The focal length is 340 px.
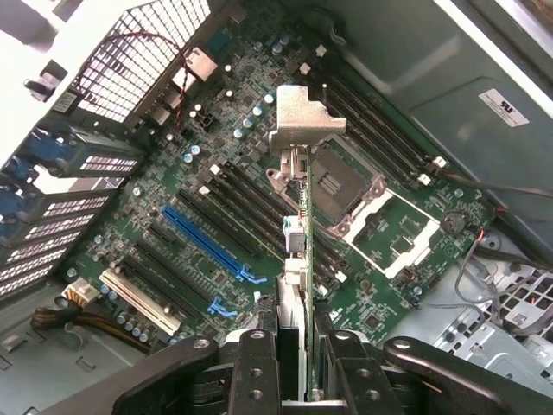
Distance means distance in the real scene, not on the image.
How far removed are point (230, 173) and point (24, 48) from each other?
0.22 m

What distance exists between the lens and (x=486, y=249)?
1.108 feet

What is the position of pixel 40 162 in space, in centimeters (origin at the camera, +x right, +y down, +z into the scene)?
(-14.0, -3.0, 20.0)

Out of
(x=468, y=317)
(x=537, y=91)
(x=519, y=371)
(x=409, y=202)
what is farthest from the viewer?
(x=468, y=317)

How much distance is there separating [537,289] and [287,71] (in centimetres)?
30.5

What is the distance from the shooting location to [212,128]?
308 mm

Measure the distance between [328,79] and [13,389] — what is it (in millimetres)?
329

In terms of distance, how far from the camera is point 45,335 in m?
0.26

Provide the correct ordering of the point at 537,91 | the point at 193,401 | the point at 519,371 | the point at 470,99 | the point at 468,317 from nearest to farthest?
the point at 193,401 < the point at 537,91 < the point at 470,99 < the point at 519,371 < the point at 468,317

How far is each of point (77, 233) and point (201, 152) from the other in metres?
0.13

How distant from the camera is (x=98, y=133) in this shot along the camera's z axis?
9.36 inches

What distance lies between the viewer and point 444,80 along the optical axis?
22.8 centimetres

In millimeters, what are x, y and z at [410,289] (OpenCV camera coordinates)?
(131, 75, 328)

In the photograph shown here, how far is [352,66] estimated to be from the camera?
0.31 metres

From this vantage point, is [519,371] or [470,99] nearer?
[470,99]

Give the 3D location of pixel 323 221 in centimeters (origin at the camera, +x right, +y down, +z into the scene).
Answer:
(4.5, 0.9, 31.7)

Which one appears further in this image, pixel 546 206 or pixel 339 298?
pixel 339 298

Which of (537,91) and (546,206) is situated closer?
(537,91)

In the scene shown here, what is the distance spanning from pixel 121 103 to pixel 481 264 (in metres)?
0.36

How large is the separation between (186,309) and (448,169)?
278 millimetres

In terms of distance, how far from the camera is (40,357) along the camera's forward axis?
0.24m

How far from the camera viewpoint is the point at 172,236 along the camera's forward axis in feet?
1.03

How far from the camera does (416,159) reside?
312 mm
